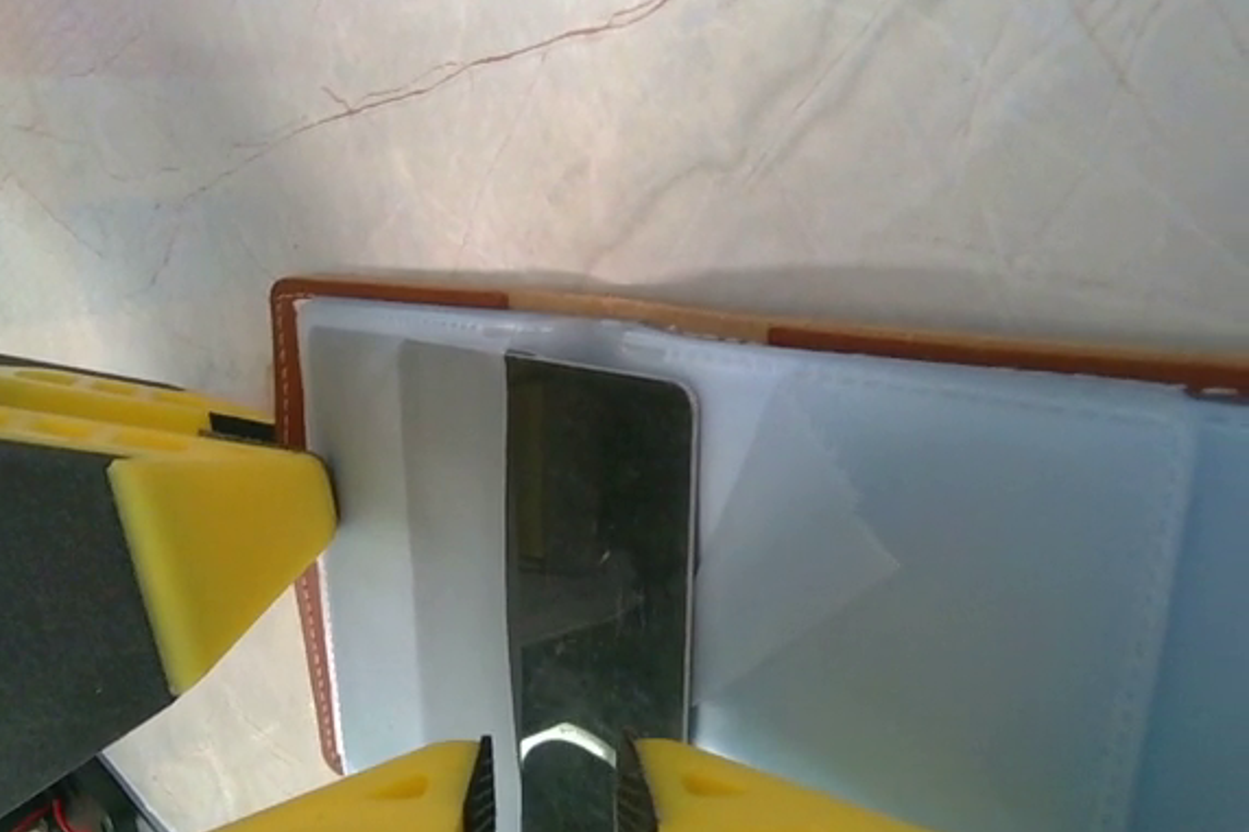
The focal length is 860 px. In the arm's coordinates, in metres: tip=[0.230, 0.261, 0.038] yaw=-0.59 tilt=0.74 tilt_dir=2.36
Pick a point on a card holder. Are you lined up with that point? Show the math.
Card holder: at (944, 568)
Where the gripper would land, going straight down: (671, 695)
Error right in the image ≈ 0.030 m
Error up in the image ≈ 0.026 m
Image right, in the arm's axes = (cos(yaw), sin(yaw)) = (cos(-0.59), sin(-0.59)) = (0.831, -0.556)
Image up, in the arm's axes = (-sin(yaw), cos(yaw)) = (0.556, 0.831)
Move = error right × image right + error up × image up = 0.030 × (0.831, -0.556) + 0.026 × (0.556, 0.831) = (0.039, 0.005) m
New position = tip + move = (0.230, 0.261) + (0.039, 0.005) = (0.269, 0.266) m
Distance to move = √(0.039² + 0.005²) = 0.039 m
Lined up (within 0.02 m)? 0.039 ≥ 0.02, so no
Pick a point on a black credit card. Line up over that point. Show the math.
Black credit card: at (599, 527)
Where the gripper would land, going straight down: (671, 695)
Error right in the image ≈ -0.012 m
Error up in the image ≈ 0.020 m
Image right, in the arm's axes = (cos(yaw), sin(yaw)) = (cos(-0.59), sin(-0.59)) = (0.831, -0.556)
Image up, in the arm's axes = (-sin(yaw), cos(yaw)) = (0.556, 0.831)
Move = error right × image right + error up × image up = -0.012 × (0.831, -0.556) + 0.020 × (0.556, 0.831) = (0.001, 0.023) m
New position = tip + move = (0.230, 0.261) + (0.001, 0.023) = (0.231, 0.284) m
Distance to move = √(0.001² + 0.023²) = 0.023 m
Lined up to begin with (within 0.02 m)? 0.023 ≥ 0.02, so no
